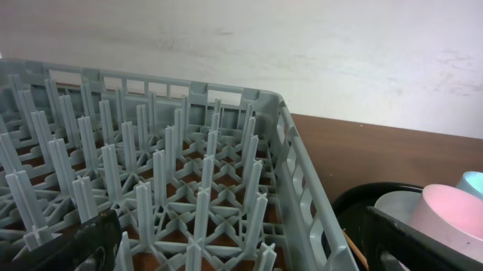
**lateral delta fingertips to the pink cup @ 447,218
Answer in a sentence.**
I'd say 225 mm right.

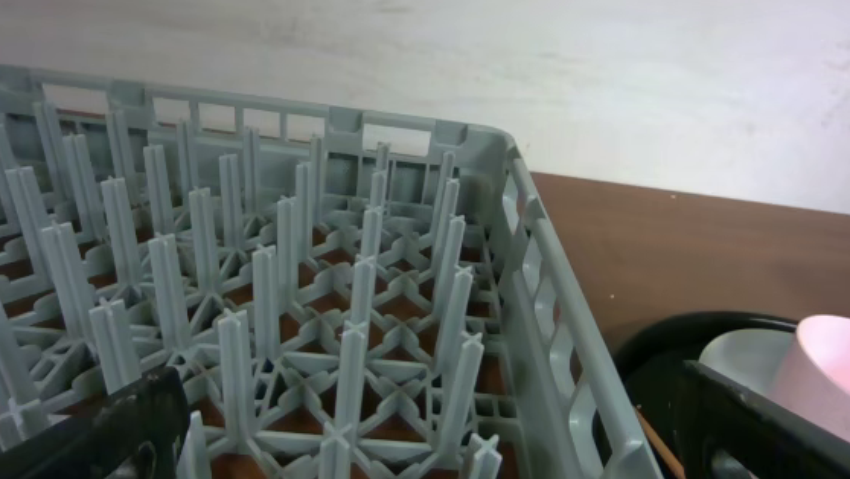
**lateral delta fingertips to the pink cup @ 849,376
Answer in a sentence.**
I'd say 229 mm right.

